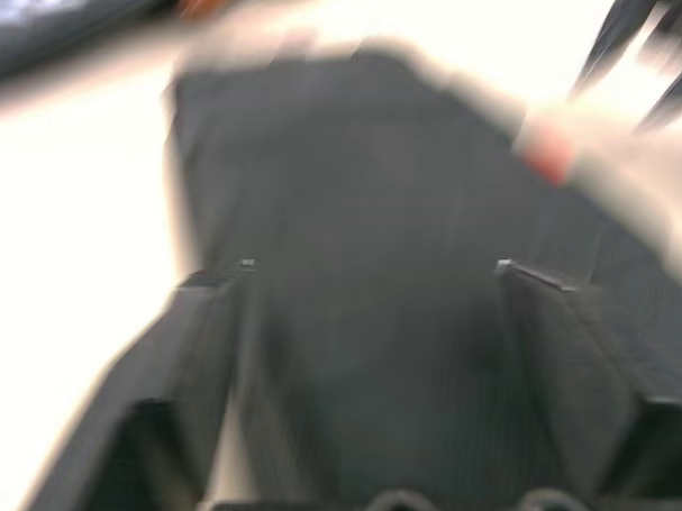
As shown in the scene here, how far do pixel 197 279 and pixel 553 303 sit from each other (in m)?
0.07

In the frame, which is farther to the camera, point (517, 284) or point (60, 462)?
point (517, 284)

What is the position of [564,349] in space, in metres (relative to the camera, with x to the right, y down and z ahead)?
(0.038, 0.016, 0.074)

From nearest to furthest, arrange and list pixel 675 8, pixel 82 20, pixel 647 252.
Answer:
pixel 647 252 → pixel 675 8 → pixel 82 20

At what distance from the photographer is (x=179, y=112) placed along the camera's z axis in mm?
216

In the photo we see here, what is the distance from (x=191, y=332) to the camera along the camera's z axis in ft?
0.23

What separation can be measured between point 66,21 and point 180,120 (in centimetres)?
19.4

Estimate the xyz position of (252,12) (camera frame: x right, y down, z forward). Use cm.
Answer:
(-8.9, -24.4, 43.7)

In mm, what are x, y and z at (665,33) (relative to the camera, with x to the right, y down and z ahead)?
(145, -100, 193)

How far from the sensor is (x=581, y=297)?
3.02 inches

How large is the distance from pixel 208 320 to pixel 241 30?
1.312ft

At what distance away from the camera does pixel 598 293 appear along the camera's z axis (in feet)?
0.26

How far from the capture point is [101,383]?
0.06 meters

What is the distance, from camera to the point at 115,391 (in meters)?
0.06

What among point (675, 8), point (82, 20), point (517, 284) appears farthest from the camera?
point (82, 20)

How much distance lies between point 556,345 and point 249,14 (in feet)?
1.50

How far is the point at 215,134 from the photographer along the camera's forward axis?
0.20 metres

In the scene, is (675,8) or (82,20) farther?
(82,20)

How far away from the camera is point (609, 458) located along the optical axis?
6.6 centimetres

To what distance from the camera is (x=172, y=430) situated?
62 millimetres

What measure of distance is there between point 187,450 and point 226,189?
13.0cm

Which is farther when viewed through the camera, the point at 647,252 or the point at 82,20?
the point at 82,20

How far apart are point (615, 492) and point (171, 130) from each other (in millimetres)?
213
